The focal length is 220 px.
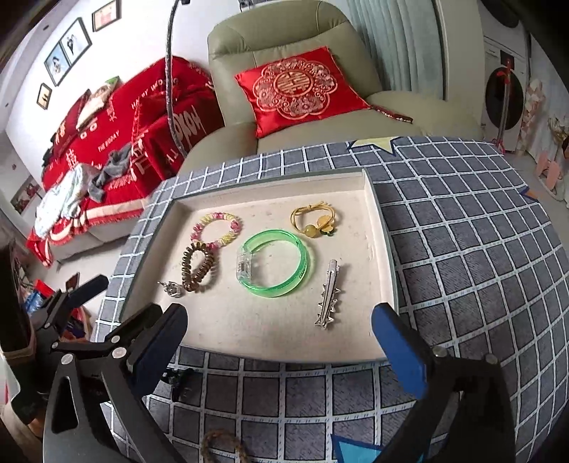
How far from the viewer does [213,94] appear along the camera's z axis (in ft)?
3.549

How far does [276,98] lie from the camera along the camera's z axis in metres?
0.648

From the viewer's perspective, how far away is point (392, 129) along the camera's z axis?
0.481 metres

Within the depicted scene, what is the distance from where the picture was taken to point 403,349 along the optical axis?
0.237 ft

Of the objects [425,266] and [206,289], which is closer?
[425,266]

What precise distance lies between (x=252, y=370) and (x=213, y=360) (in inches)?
1.68

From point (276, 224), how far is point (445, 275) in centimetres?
20.0

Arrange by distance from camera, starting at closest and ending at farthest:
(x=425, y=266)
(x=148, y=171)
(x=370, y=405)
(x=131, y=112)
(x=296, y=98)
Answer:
(x=370, y=405) < (x=425, y=266) < (x=296, y=98) < (x=148, y=171) < (x=131, y=112)

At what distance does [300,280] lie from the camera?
0.207 m

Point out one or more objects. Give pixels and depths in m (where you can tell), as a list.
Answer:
- brown braided ring (221,445)
- silver hair clip (329,295): 0.185 m
- yellow hair tie (314,219)
- brown coil hair tie (197,267)
- green bangle (272,263)
- small dark clip (178,379): 0.172 m

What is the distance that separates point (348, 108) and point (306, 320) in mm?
709

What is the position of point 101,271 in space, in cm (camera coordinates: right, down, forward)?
(-137.8, 22.0, 127.8)

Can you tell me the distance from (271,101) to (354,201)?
2.001 ft

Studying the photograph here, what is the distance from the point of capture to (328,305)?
0.181 m

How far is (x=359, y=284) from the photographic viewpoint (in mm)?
192

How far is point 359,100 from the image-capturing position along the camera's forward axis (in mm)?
613

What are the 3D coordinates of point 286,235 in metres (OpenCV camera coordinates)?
(0.008, -0.009, 0.237)

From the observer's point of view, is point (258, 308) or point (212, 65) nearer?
point (258, 308)
